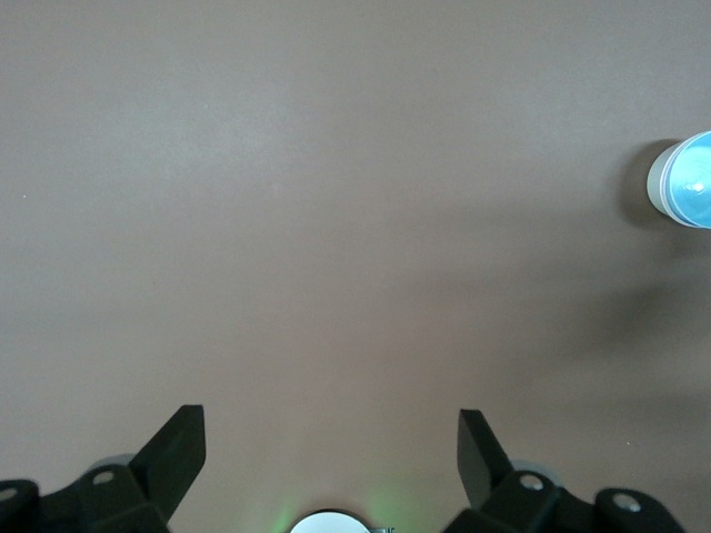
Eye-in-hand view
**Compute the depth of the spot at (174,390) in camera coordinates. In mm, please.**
Approx. 651 mm.

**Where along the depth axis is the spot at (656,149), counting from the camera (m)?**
Approx. 0.567 m.

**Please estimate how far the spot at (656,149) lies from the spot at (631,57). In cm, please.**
Approx. 12.3 cm.

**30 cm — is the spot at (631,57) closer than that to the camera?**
Nope.

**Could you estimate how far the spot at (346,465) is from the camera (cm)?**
Approx. 67.7 cm.

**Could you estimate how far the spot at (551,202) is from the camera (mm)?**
Approx. 585 mm.

